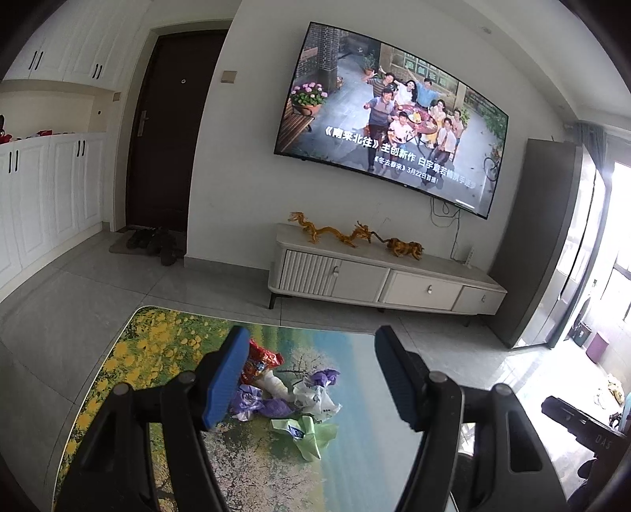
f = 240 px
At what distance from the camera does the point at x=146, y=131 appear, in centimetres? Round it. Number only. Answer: 156
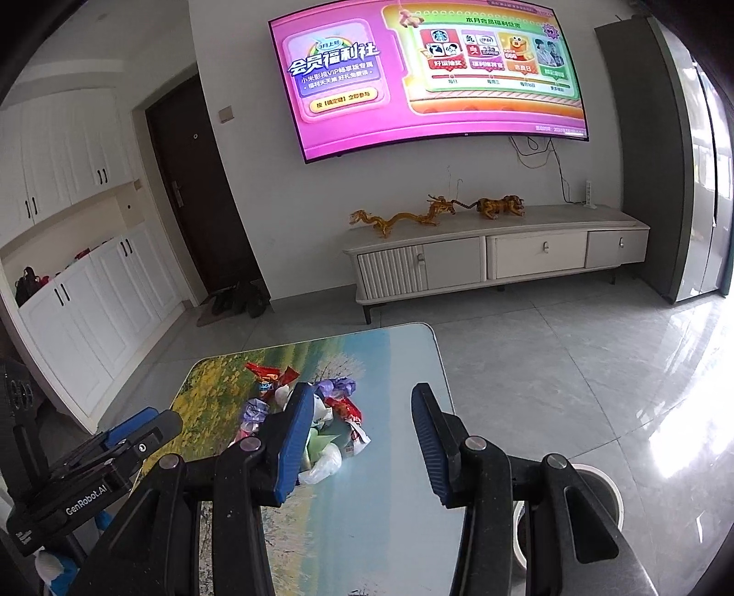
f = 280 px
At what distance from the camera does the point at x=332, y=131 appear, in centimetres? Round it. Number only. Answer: 110
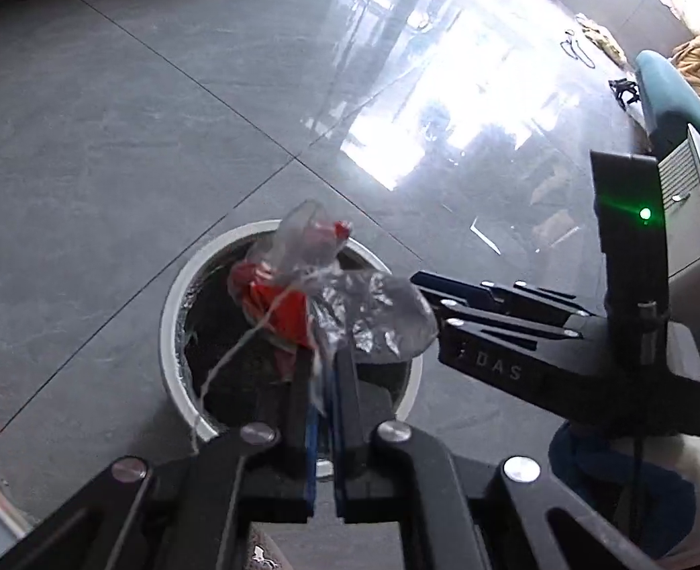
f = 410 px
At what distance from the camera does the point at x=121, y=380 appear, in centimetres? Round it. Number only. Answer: 52
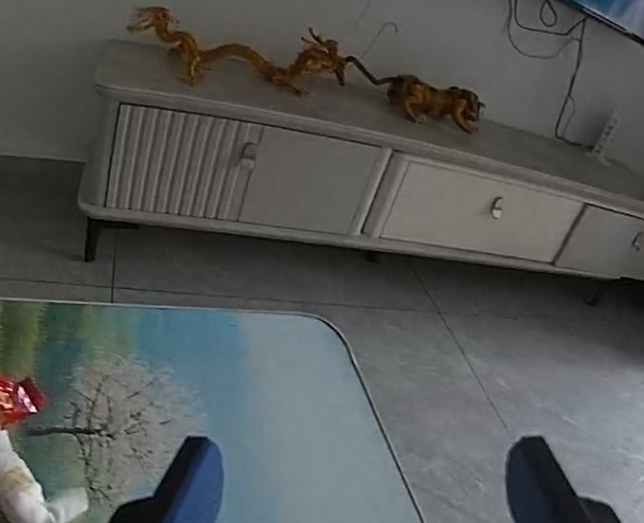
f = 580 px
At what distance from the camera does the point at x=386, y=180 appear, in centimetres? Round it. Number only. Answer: 130
